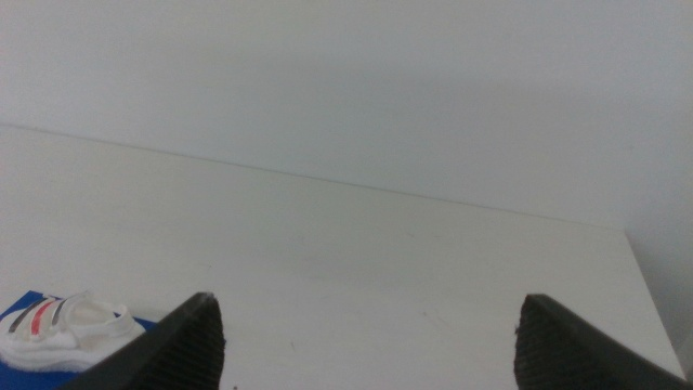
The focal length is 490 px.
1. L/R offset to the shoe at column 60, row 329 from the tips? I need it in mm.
Approximately 223 mm to the left.
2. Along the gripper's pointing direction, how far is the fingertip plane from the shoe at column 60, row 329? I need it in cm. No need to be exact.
About 21 cm along the axis.
